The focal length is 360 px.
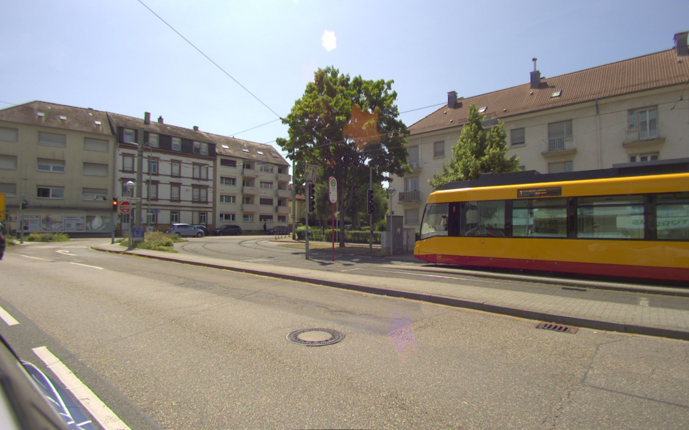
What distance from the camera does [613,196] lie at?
11.8m

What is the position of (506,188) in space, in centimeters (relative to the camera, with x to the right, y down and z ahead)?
(559, -83, 1195)

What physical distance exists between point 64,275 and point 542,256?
1427 cm

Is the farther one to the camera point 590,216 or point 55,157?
point 55,157

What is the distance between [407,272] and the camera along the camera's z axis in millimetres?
12046

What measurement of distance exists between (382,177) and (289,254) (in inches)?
322

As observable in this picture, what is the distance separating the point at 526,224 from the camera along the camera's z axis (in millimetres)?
13774

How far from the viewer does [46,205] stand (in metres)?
40.5

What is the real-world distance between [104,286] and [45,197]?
167 ft

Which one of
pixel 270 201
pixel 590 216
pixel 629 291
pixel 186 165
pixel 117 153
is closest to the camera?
pixel 629 291

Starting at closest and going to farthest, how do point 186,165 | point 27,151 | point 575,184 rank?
point 575,184, point 27,151, point 186,165

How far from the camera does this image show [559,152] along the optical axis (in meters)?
25.2

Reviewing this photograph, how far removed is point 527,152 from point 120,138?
4598 cm

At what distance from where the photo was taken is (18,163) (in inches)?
1545

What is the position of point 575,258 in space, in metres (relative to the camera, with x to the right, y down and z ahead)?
(6.96, 1.27, 10.53)

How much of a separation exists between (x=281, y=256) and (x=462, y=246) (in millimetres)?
9745

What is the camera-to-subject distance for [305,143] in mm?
22557

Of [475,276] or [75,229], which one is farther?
[75,229]

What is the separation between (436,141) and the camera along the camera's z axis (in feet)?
105

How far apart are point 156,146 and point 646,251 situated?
5201cm

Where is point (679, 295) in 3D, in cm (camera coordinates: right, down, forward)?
(751, 176, 791)

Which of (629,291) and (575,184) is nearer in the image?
(629,291)

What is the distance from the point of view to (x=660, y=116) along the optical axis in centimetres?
2225
